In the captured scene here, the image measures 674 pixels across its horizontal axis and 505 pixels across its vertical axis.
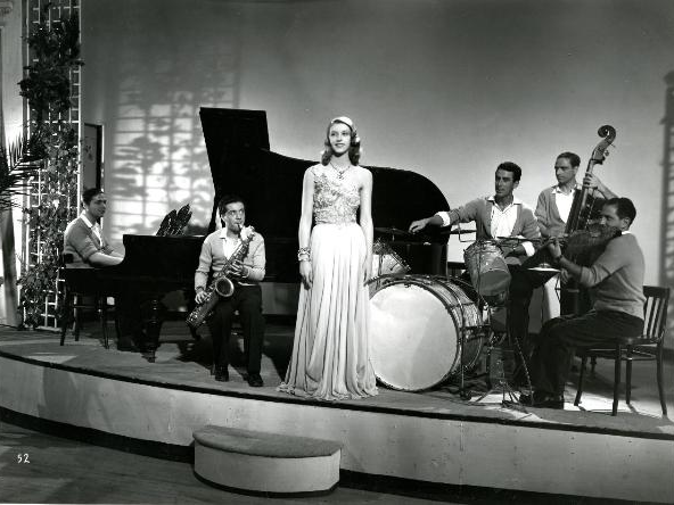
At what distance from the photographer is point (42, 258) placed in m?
6.69

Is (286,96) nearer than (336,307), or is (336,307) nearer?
(336,307)

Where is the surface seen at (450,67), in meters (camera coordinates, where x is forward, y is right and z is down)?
(7.15, 1.03, -1.69)

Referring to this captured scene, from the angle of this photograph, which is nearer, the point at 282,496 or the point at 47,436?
the point at 282,496

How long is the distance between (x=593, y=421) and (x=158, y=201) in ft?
17.4

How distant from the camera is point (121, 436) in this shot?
4.83 meters

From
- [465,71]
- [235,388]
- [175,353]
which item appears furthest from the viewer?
[465,71]

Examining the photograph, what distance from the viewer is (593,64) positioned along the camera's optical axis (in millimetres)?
6589

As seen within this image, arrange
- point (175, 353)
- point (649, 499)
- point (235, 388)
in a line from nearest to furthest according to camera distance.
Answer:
point (649, 499) < point (235, 388) < point (175, 353)

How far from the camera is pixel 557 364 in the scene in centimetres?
425

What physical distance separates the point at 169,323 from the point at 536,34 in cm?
431

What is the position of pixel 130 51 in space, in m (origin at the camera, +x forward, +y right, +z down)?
(7.88, -2.07, -2.02)

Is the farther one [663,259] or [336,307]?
[663,259]

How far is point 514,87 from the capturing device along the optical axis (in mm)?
6959

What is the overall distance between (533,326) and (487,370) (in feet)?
8.55

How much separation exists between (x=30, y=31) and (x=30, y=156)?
1451 mm

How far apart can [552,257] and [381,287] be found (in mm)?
1077

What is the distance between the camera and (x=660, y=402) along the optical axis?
4.27m

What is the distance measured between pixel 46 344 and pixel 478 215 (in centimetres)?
332

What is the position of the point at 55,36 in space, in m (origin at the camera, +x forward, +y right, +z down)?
(6.63, -2.38, -1.82)

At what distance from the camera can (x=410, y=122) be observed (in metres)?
7.38

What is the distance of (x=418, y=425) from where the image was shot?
4.00m

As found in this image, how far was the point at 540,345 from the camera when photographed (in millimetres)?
4302
